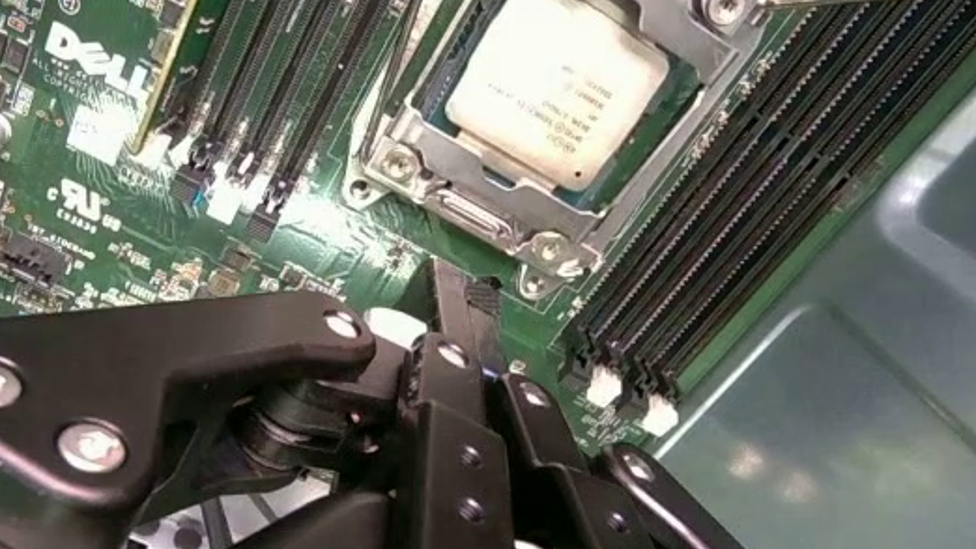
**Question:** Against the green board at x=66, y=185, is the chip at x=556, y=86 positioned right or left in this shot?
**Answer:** Right.

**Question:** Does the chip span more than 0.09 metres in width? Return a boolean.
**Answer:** False

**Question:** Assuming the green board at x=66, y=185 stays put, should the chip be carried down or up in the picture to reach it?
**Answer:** Down.

